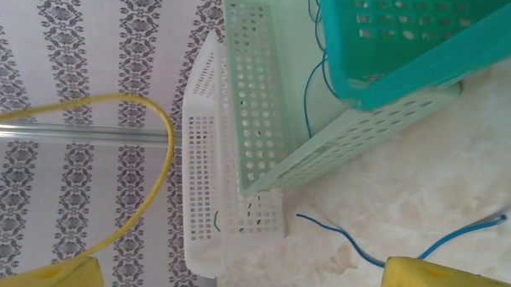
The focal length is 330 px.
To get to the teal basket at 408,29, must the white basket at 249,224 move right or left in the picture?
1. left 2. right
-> 2. right
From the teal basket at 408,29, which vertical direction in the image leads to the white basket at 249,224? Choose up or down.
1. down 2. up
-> 1. down
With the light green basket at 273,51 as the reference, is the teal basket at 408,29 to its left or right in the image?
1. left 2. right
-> 2. right
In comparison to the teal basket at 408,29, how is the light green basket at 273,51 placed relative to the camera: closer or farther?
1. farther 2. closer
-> 1. farther
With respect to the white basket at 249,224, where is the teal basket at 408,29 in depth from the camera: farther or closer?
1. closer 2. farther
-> 1. closer
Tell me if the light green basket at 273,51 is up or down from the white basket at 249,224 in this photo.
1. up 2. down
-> 1. up
